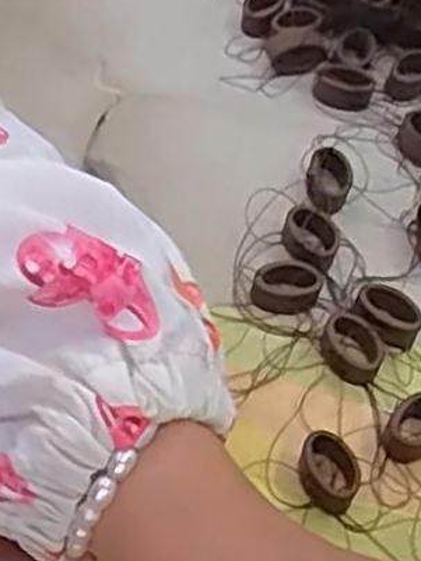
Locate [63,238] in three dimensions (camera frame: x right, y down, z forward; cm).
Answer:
(-3.1, -0.9, 19.9)

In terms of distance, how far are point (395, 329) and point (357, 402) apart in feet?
0.080

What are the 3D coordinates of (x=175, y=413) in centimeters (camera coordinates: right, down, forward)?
(-0.7, 2.8, 20.1)

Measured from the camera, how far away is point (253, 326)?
0.289 metres

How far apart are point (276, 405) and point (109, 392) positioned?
86 mm

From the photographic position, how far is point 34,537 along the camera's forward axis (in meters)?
0.210

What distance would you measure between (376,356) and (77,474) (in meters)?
0.114

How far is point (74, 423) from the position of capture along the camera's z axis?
0.195 metres

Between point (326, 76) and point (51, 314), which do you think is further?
point (326, 76)

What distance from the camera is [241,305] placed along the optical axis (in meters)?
0.293

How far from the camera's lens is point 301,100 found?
1.157 ft

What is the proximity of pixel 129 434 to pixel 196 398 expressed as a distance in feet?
0.062

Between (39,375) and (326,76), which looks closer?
(39,375)

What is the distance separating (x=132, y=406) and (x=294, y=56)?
0.661 feet

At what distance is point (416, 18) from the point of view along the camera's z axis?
0.370 metres

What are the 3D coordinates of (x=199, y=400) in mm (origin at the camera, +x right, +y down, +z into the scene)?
(-2, 27, 208)

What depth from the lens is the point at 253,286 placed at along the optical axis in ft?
0.951

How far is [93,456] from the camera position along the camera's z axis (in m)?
0.195

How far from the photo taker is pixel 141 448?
19.9 cm

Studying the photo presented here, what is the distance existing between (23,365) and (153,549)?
4.8 cm
